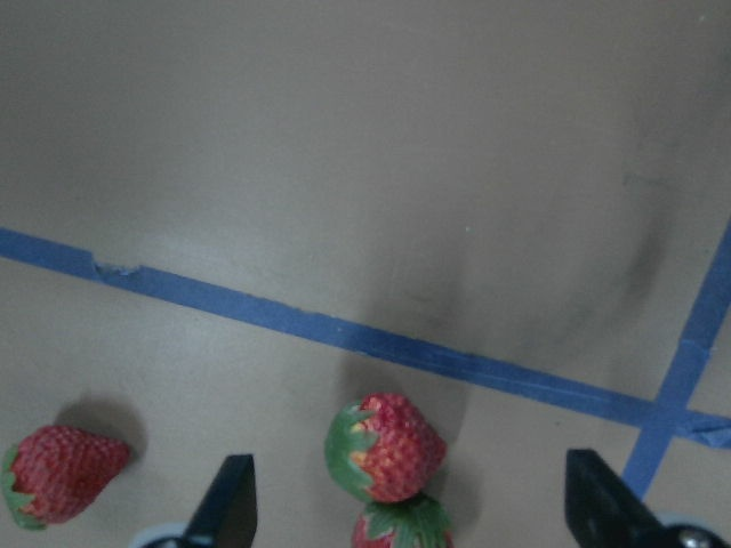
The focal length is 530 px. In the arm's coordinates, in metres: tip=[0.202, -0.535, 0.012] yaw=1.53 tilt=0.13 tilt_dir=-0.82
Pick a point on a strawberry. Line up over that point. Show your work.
Strawberry: at (59, 467)
Where the gripper would land: (407, 466)
Offset right in the picture ≈ -0.110 m
Offset up in the picture ≈ -0.001 m
Picture right, in the arm's axes = (cos(yaw), sin(yaw)) = (cos(1.53), sin(1.53)) = (0.041, 0.999)
Picture up, in the arm's axes = (-sin(yaw), cos(yaw)) = (-0.999, 0.041)
Move = offset right × picture right + offset up × picture up = -0.110 × (0.041, 0.999) + (-0.001) × (-0.999, 0.041) = (-0.004, -0.110) m
Target = tip + move = (0.202, -0.535) + (-0.004, -0.110) = (0.198, -0.645) m
Distance to move = √((-0.004)² + (-0.110)²) = 0.110 m
Lined up to begin with (within 0.02 m)? 0.110 ≥ 0.02, so no
